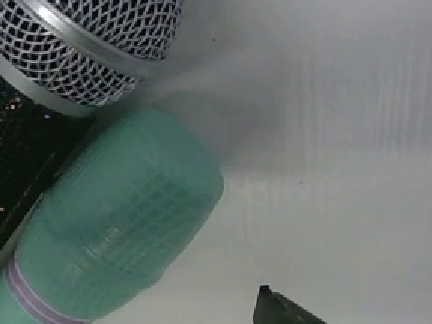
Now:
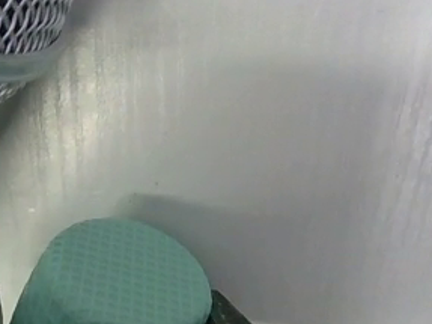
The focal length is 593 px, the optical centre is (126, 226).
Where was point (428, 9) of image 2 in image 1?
out of view
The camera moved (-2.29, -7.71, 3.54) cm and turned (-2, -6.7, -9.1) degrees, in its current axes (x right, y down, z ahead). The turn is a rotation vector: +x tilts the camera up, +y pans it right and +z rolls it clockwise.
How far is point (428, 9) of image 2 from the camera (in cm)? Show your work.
Same point in image 1: out of view, so can't triangulate
Estimated depth ≈ 10.7 cm
